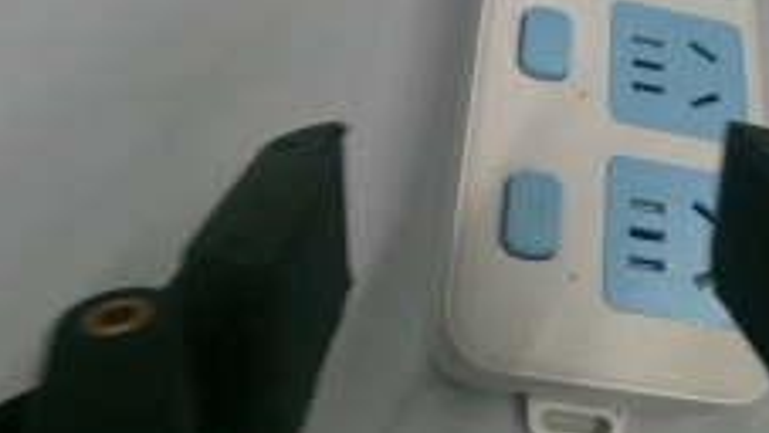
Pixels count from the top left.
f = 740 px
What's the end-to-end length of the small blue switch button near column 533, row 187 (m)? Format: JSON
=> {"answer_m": 0.019}
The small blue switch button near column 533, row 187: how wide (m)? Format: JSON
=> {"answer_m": 0.012}
